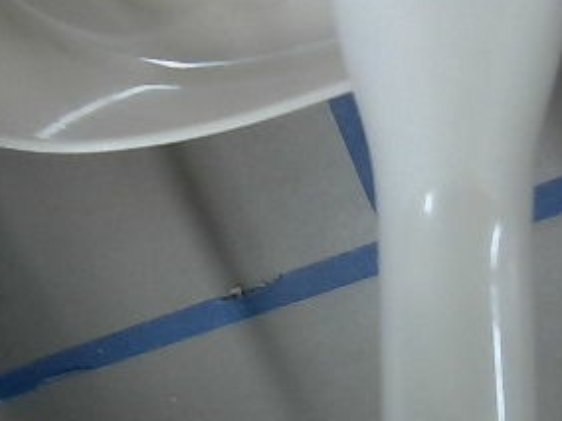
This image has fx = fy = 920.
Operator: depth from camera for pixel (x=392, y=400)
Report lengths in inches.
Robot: approximately 5.3 in
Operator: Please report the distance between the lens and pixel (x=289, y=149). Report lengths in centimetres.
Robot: approximately 26.8 cm
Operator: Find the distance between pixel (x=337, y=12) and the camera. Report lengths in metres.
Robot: approximately 0.140 m
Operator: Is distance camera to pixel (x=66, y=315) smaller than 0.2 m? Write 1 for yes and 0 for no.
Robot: 0
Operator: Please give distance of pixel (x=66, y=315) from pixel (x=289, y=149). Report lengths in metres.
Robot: approximately 0.100 m
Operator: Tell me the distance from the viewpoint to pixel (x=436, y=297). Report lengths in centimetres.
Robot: approximately 13.1 cm
